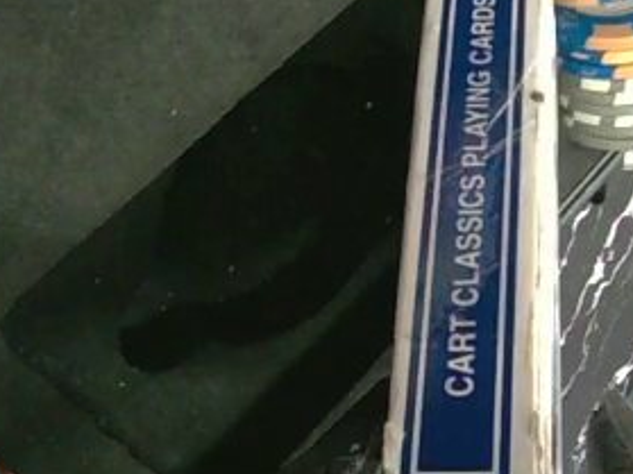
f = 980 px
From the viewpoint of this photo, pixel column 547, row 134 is 12.4 centimeters away.
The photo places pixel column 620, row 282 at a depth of 37.6 centimeters.
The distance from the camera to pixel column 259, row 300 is 18.1 centimeters.
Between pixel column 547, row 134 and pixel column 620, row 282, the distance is 26.9 centimeters.
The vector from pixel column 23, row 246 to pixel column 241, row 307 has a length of 5.9 centimeters.
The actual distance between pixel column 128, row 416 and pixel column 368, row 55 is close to 7.2 centimeters.
